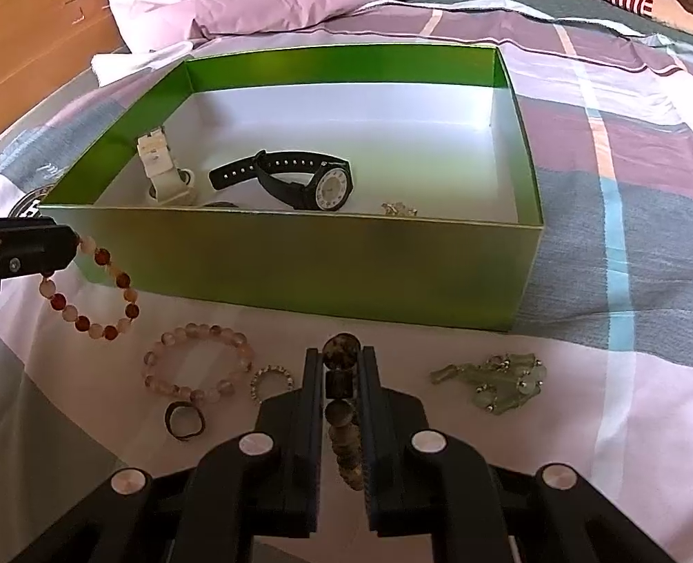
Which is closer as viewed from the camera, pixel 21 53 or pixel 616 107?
pixel 616 107

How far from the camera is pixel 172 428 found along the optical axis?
0.187 m

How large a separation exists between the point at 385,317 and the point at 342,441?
9.2cm

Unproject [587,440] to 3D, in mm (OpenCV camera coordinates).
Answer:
(107, 72, 158)

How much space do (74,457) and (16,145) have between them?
0.456 m

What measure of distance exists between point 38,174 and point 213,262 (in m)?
0.324

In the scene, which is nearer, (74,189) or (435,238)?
(435,238)

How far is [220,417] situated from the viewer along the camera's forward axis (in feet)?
0.619

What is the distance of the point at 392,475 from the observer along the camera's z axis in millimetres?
73

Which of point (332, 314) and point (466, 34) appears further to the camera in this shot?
point (466, 34)

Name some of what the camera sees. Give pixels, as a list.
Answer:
- dark ring (184, 420)
- pale green bead strand (494, 377)

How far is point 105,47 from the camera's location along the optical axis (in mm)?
556

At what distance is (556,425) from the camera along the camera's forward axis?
16.5cm

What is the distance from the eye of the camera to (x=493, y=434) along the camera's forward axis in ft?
0.556

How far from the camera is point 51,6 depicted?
0.429 metres

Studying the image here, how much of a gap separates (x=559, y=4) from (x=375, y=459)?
87.2 centimetres

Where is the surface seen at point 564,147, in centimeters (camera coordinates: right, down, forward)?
(17.4, -10.3, 29.4)

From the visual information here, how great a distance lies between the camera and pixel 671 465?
0.458 feet
